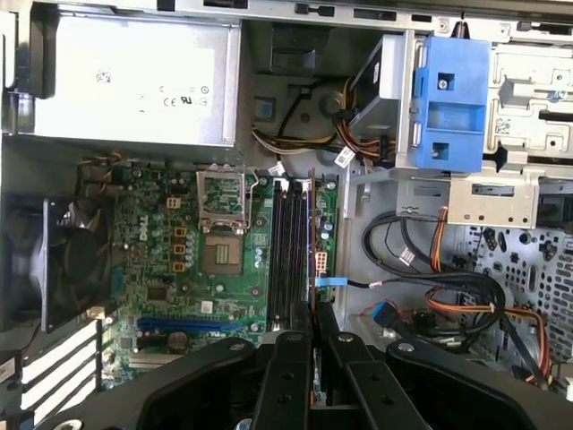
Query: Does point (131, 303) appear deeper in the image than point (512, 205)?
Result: Yep
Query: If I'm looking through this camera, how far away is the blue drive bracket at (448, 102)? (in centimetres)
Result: Depth: 22 cm.
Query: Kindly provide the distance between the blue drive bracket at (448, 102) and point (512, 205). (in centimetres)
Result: Close to 8 cm.
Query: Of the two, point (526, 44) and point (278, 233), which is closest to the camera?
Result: Should be point (526, 44).
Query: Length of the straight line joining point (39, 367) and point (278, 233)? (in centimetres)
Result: About 24 cm.
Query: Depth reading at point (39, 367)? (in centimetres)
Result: 28 cm.
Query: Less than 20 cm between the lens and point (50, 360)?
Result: Nope
